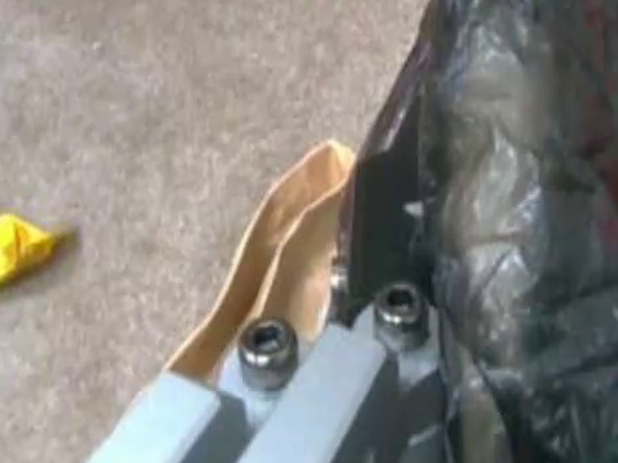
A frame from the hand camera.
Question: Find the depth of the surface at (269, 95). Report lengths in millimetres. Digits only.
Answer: 570

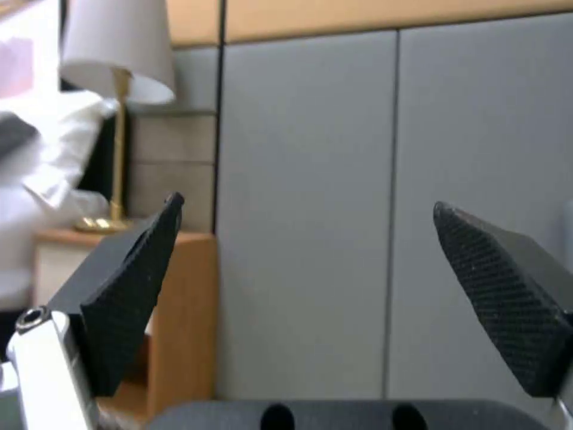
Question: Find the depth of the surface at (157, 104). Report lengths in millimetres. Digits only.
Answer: 991

